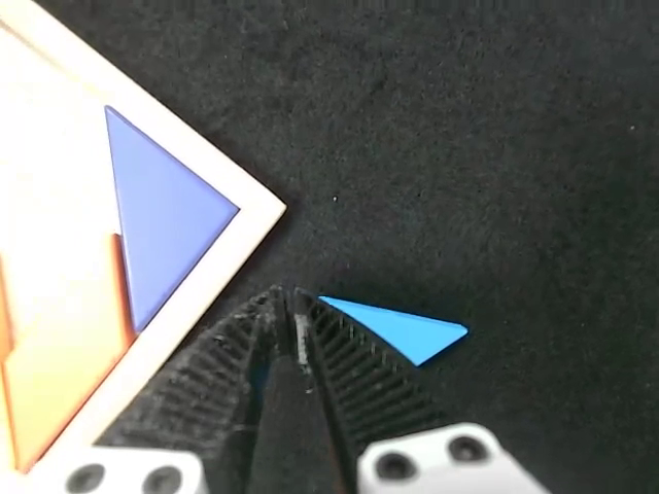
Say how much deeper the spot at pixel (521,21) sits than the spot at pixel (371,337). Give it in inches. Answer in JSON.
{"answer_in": 1.6}
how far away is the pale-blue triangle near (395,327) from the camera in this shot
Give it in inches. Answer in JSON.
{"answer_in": 5.7}
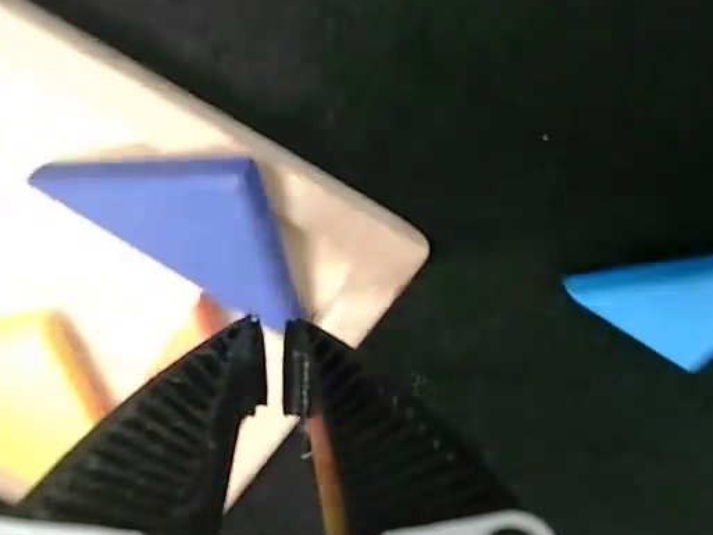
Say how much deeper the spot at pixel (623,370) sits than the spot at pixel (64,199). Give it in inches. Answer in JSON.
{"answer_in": 1.2}
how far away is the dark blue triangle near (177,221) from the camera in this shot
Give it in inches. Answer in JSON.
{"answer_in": 4.8}
